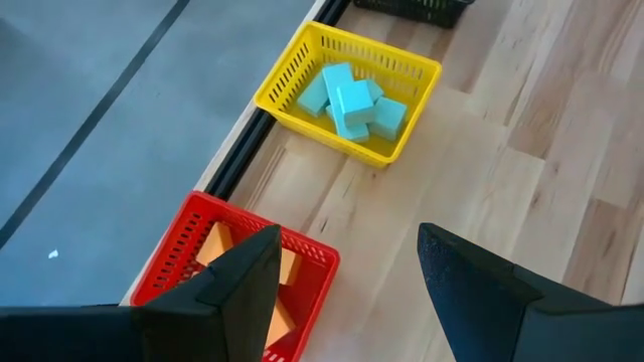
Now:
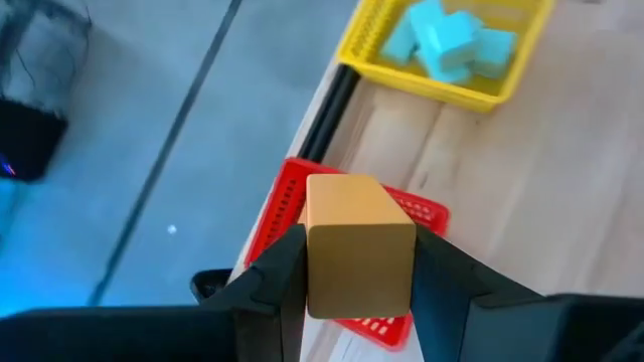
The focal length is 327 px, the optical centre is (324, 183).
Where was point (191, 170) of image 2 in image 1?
[89, 187]
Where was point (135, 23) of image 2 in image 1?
[42, 17]
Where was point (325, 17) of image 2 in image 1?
[258, 53]
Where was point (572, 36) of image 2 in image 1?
[449, 115]
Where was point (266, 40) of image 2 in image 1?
[195, 64]
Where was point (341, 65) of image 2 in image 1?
[258, 108]
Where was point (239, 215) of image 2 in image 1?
[141, 242]
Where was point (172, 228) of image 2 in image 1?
[53, 253]
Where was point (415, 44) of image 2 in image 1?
[327, 100]
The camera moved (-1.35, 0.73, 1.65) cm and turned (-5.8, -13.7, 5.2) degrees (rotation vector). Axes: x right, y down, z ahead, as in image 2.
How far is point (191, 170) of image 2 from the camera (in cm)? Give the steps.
In image 1: (89, 187)
Lens distortion: small
Without the rotation = (89, 187) rotated by (5.8, 13.7, -5.2) degrees = (191, 171)
Shift in y = 171 - 170 = 1 px, too small to triangulate
Depth by eye ≈ 159.3 cm
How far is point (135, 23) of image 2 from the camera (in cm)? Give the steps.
In image 1: (42, 17)
Lens distortion: small
Without the rotation = (42, 17) rotated by (5.8, 13.7, -5.2) degrees = (134, 25)
Shift in y = 25 - 23 = 2 px, too small to triangulate
Depth by eye ≈ 207.1 cm
